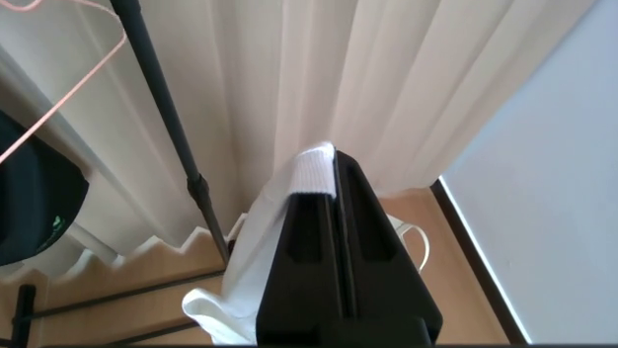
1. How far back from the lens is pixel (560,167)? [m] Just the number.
0.975
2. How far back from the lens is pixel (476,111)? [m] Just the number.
1.116
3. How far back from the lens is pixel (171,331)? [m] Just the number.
1.171
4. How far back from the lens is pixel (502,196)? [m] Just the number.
1.200
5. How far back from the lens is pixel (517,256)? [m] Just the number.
1.194
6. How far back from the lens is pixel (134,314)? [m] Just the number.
1.192
